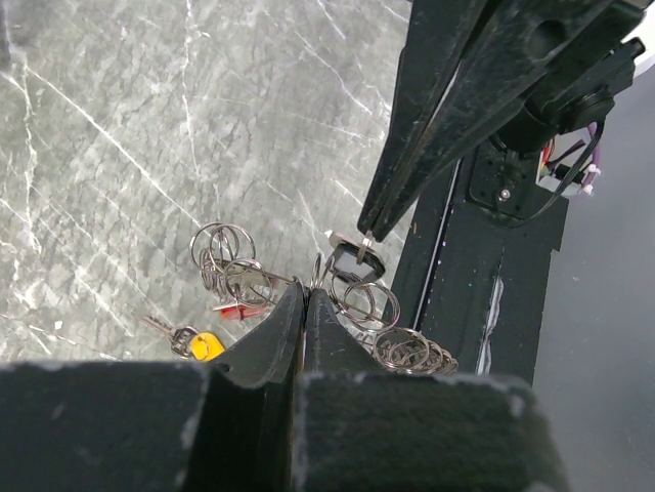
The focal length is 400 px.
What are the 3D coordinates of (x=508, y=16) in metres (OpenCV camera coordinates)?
(0.042, -0.054, 0.092)

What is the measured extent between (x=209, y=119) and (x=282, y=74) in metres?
0.10

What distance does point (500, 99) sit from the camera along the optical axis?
0.10 meters

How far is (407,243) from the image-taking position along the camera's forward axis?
399 mm

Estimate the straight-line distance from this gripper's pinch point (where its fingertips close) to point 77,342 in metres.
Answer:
0.27

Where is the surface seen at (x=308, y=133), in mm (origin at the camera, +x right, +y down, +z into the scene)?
(-18, -120, 418)

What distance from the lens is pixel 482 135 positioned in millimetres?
148

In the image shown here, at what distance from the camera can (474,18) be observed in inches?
3.79

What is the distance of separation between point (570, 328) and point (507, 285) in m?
0.08

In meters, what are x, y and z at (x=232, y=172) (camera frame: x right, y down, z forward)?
(-0.091, -0.074, 0.392)

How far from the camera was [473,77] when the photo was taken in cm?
10.3

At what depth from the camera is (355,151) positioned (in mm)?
420

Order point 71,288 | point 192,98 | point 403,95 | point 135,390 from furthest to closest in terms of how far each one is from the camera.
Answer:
point 192,98 > point 71,288 > point 403,95 > point 135,390

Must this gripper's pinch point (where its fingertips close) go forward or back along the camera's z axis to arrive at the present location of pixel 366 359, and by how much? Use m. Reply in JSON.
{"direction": "back", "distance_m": 0.067}

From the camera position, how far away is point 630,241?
43.6cm

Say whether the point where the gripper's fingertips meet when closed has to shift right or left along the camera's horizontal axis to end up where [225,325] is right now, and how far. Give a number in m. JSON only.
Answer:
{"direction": "left", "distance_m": 0.081}

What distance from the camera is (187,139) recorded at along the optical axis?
395 millimetres

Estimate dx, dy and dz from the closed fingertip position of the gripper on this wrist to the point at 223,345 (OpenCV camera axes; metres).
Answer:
(-0.082, 0.065, 0.193)

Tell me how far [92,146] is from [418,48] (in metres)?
0.37

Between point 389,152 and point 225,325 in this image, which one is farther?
point 225,325

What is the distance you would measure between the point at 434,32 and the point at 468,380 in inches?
3.77

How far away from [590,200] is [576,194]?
0.057 feet

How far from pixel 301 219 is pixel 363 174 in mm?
83

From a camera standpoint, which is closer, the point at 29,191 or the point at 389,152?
the point at 389,152

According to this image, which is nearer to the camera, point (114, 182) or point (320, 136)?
point (114, 182)

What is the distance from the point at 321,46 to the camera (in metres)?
0.46

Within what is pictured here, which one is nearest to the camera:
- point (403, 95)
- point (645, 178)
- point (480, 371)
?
point (403, 95)
